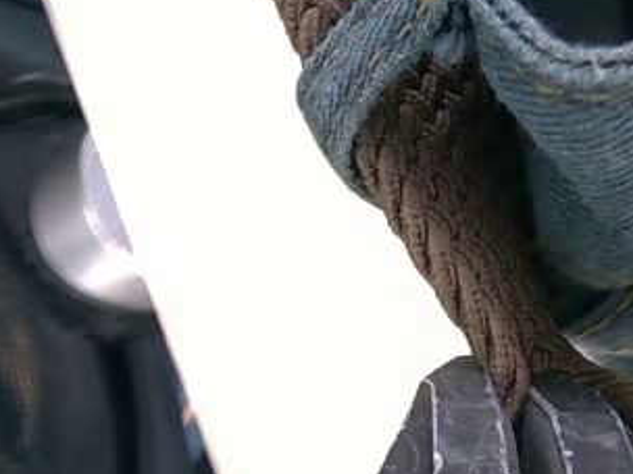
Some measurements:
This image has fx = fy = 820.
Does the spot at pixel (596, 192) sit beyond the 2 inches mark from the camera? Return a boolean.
True
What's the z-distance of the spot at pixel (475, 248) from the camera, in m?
0.092 metres
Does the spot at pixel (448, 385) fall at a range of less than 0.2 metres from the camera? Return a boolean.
True
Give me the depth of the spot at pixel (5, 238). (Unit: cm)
40.0 centimetres
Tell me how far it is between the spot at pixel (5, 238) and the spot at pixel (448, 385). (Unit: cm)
35.4 centimetres
